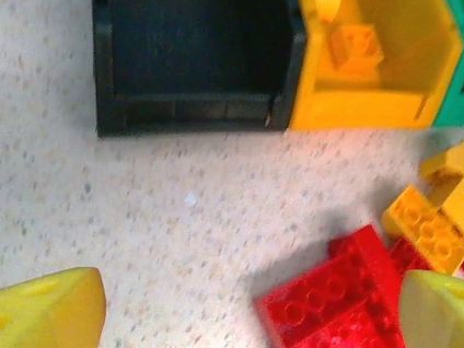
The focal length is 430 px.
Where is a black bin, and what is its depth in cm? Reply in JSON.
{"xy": [199, 33], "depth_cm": 32.1}
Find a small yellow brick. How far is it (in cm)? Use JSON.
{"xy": [460, 201], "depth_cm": 30.7}
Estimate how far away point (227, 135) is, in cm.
30.0
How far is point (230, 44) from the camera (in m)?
0.326
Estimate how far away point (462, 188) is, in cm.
31.2
